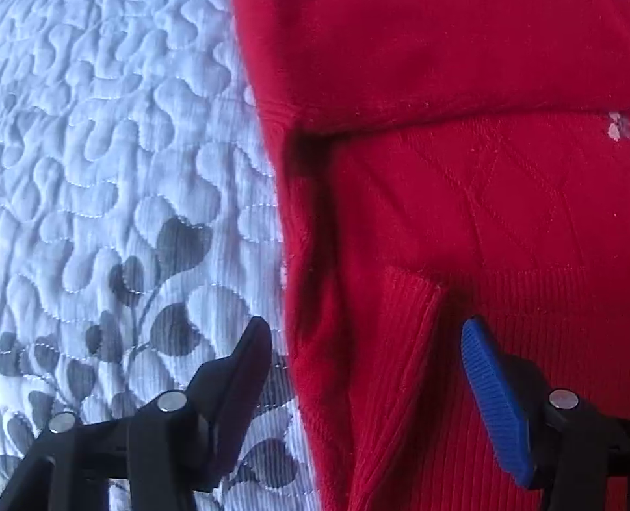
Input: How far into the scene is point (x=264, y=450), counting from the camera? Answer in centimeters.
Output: 13 cm
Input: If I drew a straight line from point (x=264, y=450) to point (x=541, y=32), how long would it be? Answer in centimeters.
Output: 25 cm
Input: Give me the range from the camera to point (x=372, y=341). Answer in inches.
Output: 6 in
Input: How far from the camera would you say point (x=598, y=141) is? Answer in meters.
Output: 0.16 m
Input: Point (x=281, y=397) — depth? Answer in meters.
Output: 0.14 m
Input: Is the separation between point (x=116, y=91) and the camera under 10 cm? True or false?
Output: false
